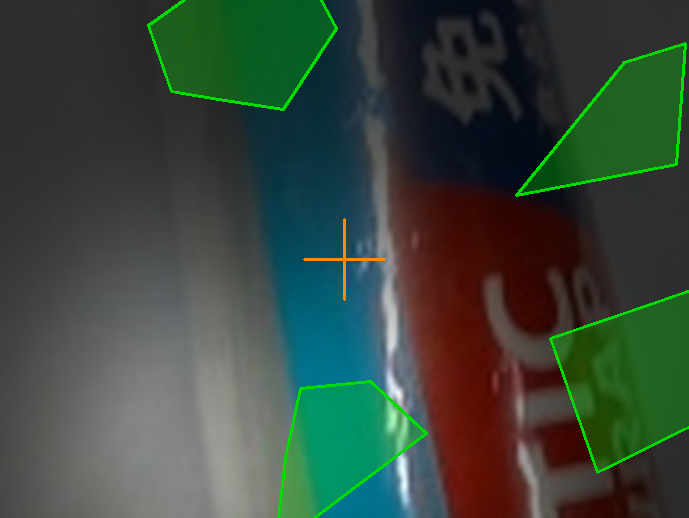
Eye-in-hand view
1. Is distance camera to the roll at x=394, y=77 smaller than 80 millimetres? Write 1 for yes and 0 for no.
0
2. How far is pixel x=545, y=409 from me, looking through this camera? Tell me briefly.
Pixel x=545, y=409 has a depth from the camera of 130 millimetres.
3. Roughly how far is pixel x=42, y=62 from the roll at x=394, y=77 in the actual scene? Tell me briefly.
The distance of pixel x=42, y=62 from the roll at x=394, y=77 is about 83 millimetres.
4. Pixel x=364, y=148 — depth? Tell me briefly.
Measured from the camera, pixel x=364, y=148 is 134 millimetres away.
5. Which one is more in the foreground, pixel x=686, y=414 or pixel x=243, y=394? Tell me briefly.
Between pixel x=686, y=414 and pixel x=243, y=394, the one more in the foreground is pixel x=243, y=394.
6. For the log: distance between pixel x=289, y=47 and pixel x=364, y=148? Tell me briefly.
Taking depth into account, pixel x=289, y=47 and pixel x=364, y=148 are 17 millimetres apart.
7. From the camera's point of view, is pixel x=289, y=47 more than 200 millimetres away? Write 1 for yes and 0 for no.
0
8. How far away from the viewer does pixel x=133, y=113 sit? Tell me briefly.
The camera sees pixel x=133, y=113 at a depth of 191 millimetres.
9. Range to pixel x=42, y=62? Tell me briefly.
The camera sees pixel x=42, y=62 at a depth of 192 millimetres.
